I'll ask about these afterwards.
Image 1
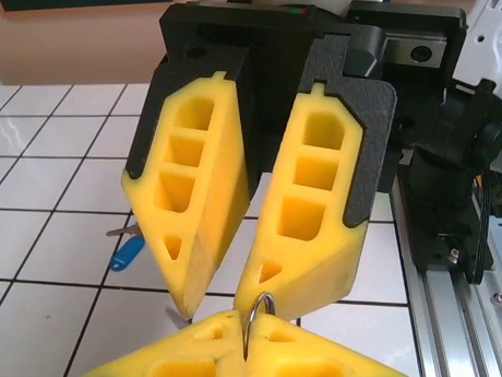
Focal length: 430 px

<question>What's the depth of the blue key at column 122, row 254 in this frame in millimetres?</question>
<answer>463 mm.</answer>
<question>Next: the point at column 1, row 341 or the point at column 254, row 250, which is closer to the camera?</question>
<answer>The point at column 254, row 250.</answer>
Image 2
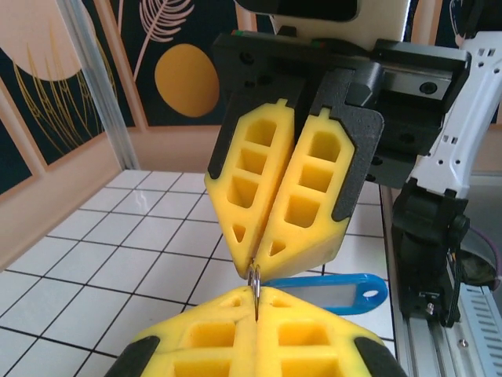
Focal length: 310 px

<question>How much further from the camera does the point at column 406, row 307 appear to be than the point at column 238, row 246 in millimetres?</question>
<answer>316 mm.</answer>
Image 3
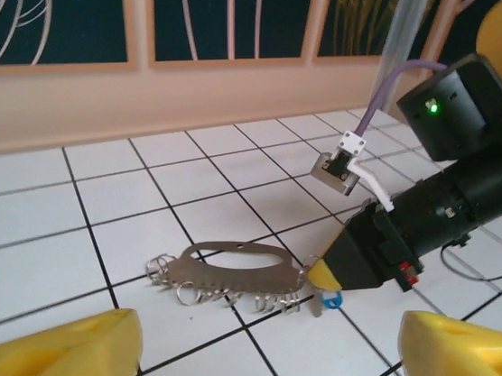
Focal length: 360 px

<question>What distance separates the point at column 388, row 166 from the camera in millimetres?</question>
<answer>639 mm.</answer>
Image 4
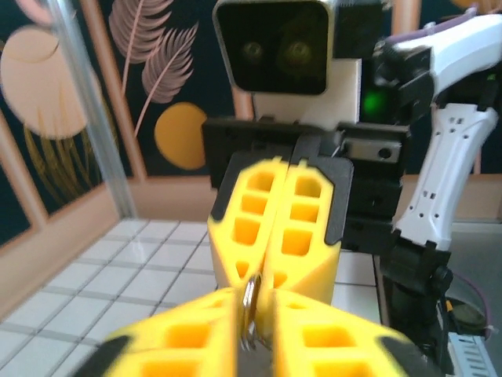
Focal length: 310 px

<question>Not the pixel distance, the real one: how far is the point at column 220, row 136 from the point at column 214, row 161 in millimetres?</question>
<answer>16 mm.</answer>
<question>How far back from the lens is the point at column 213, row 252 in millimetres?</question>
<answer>119 mm.</answer>
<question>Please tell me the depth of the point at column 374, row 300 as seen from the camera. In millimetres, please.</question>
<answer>537 mm.</answer>
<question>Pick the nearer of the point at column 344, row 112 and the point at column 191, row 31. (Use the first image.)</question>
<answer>The point at column 344, row 112.</answer>
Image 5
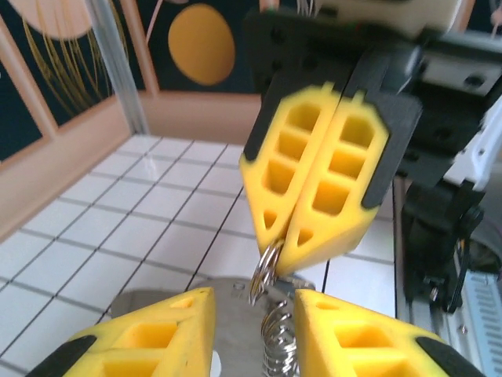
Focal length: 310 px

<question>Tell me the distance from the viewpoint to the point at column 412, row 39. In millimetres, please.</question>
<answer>118 mm.</answer>
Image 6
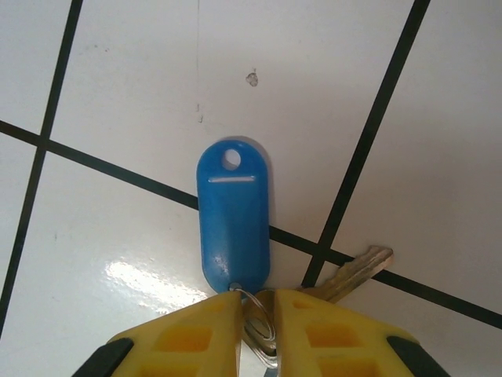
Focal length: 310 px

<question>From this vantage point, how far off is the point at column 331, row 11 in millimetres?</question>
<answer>86 mm.</answer>
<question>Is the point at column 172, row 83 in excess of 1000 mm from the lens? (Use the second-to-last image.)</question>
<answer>No.</answer>
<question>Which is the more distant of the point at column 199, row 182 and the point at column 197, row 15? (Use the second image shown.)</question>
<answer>The point at column 199, row 182.</answer>
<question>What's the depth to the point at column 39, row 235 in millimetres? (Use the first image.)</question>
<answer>492 mm.</answer>
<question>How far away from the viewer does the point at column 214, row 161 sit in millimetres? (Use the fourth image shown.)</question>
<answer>168 mm.</answer>
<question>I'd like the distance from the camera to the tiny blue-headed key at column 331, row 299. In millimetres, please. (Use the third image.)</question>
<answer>352 mm.</answer>
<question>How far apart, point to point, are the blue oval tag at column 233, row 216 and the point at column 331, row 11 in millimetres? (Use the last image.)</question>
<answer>65 mm.</answer>
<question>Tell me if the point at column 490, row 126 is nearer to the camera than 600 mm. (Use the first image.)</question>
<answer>Yes.</answer>
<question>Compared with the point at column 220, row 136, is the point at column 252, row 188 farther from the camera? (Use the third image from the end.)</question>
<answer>No.</answer>
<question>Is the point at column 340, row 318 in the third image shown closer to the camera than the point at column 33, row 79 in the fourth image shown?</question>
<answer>Yes.</answer>
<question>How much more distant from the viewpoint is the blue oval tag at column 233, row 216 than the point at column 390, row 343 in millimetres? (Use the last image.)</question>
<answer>34 mm.</answer>
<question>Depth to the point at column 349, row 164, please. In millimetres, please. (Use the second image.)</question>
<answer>107 mm.</answer>
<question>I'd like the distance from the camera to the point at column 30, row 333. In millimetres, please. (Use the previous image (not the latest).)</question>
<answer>440 mm.</answer>
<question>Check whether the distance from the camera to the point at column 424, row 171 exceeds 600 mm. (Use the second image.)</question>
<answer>No.</answer>
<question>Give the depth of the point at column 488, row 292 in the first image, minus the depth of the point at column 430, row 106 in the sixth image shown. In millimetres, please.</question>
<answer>318 mm.</answer>
